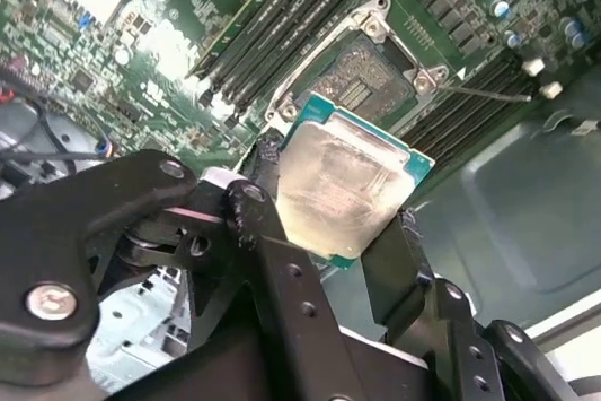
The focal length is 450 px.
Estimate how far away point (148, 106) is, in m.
0.29
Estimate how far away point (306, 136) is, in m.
0.13
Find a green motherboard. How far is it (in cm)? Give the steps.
Location: (175, 57)
Opposite edges: (5, 64), (586, 64)
Size in the image = 586 − 5 = 581 px
True size ≈ 35.9 cm
Depth = focal length × true size / size in the image = 450 × 35.9 / 581 = 27.8 cm
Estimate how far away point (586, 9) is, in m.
0.25
